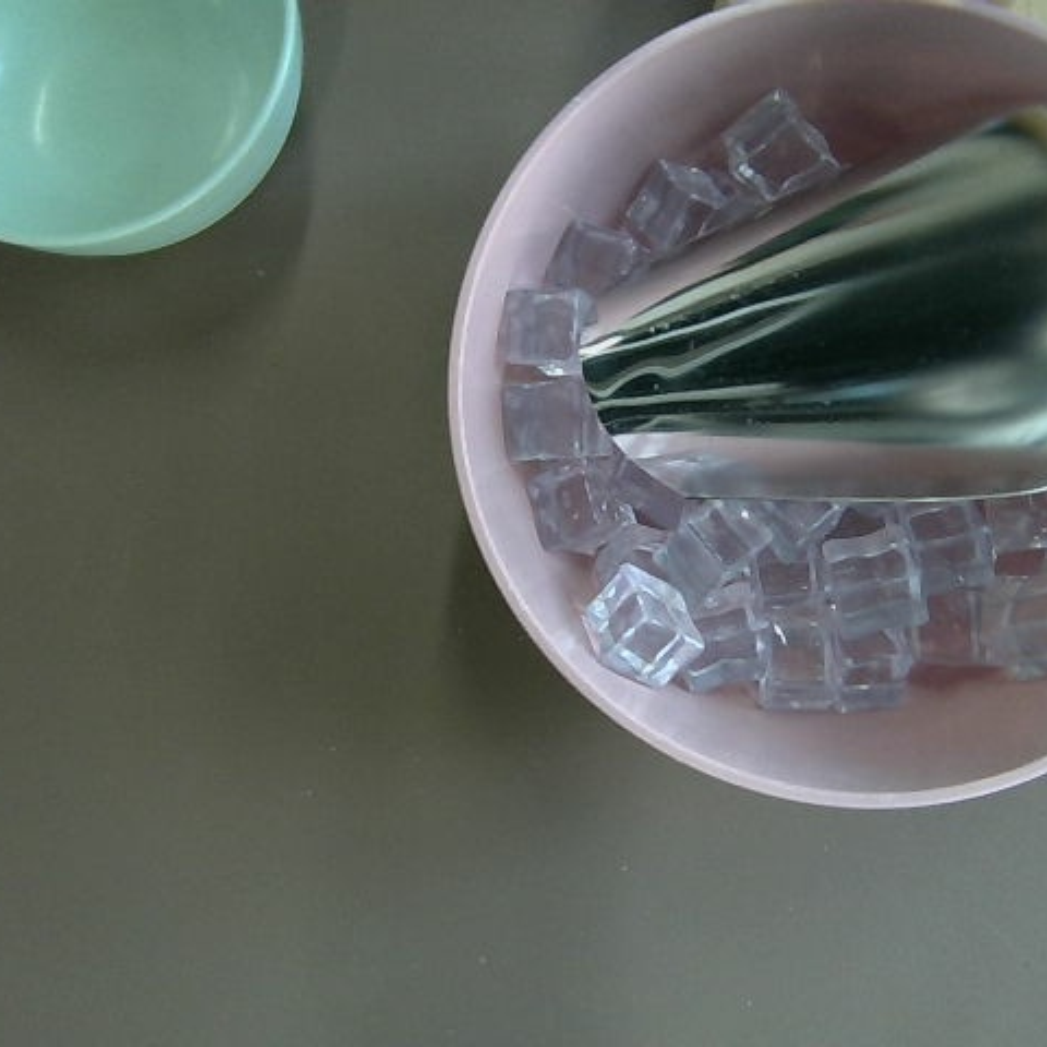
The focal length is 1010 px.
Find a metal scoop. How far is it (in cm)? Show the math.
Position in the image: (973, 317)
Edges: (893, 162), (1016, 492)
Size in the image = sqrt((1016 - 893)^2 + (492 - 162)^2) = 352 px
Actual size: about 8.6 cm
Depth = focal length * actual size / size in the image = 1010 * 8.6 / 352 = 24.7 cm
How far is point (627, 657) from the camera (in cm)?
26.5
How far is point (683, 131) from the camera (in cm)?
28.1
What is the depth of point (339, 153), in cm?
35.0
